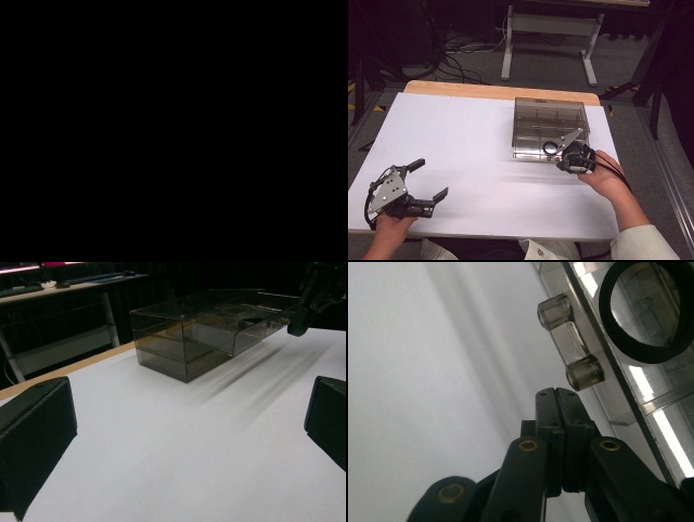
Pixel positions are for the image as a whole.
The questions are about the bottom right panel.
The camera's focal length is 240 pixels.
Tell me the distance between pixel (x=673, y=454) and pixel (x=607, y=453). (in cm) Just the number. 13.2
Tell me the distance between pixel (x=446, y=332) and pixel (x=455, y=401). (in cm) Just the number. 4.7
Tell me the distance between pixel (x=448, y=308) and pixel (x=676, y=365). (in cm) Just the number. 16.1
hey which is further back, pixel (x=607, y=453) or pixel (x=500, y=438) pixel (x=500, y=438)
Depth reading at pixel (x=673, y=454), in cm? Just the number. 16.3
